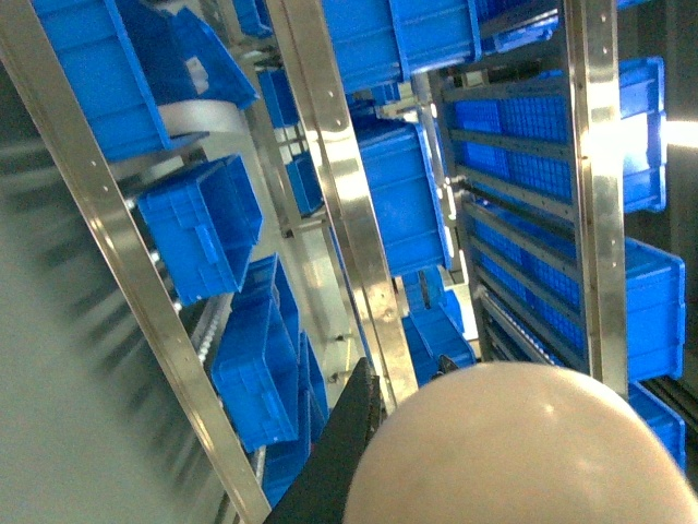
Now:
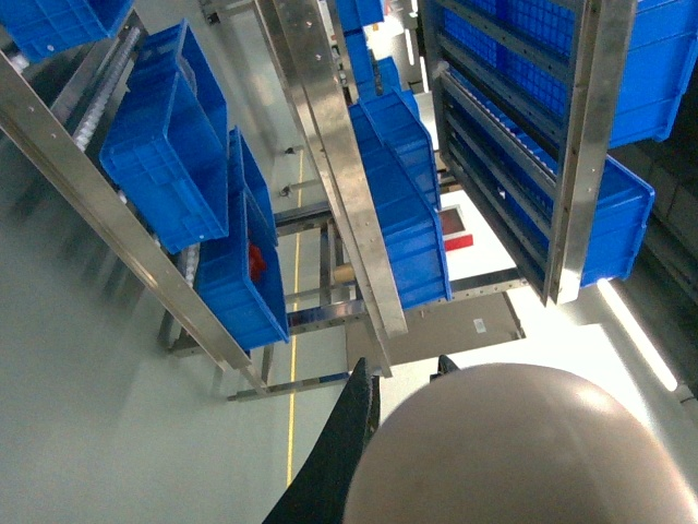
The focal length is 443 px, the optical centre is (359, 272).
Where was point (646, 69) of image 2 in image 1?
[647, 324]
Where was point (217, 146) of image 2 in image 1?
[292, 352]
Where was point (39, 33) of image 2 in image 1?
[194, 288]
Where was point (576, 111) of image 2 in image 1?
[595, 355]
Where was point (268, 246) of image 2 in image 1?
hidden
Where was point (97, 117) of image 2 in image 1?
[212, 337]
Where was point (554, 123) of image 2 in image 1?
[580, 357]
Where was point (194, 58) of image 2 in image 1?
[279, 279]
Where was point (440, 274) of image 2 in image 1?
hidden
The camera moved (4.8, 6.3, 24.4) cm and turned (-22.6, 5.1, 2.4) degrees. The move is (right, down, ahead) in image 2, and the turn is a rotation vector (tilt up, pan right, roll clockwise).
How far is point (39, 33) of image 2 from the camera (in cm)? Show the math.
Match in image 1: (194, 288)
Lens distortion: small
Without the rotation = (194, 288) rotated by (22.6, -5.1, -2.4) degrees = (131, 112)
Parallax in x = 131 − 39 = 92 px
Pixels from centre = 131 − 359 = -228 px
Depth = (focal length × move right − pixels from centre × move ahead) ÷ parallax = (443 × 4.8 − (-228) × 24.4) ÷ 92 = (2126.4 − (-5563.2)) ÷ 92 = 7689.6 ÷ 92 = 83.6 cm
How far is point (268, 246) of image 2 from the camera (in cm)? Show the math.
Match in image 1: hidden, so can't triangulate
Depth by eye ≈ 176.5 cm
